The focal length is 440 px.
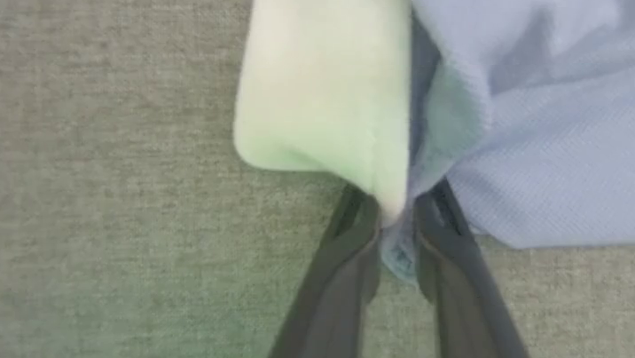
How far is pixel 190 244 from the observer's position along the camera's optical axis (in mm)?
100

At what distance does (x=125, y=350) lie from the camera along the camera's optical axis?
104 millimetres

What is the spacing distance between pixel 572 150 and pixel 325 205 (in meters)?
0.06

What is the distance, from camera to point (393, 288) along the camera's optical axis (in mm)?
98

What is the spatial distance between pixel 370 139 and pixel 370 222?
18 millimetres

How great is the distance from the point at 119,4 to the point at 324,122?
0.165 ft

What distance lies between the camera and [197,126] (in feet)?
0.32

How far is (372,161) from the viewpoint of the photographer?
0.09 metres

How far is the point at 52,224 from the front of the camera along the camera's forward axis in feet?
0.33

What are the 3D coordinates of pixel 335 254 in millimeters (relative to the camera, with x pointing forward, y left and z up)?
(77, -3, -13)

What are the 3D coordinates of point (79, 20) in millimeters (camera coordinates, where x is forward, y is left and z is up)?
(96, 50, 34)

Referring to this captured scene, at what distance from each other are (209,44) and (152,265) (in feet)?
0.16

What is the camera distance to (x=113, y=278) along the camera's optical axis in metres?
0.10

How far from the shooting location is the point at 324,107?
90 millimetres

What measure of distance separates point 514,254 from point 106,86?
9.7cm

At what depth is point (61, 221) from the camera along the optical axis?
0.332ft

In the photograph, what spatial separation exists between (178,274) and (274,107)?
0.139ft

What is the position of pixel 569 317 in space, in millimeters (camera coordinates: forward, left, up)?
(96, -59, -33)
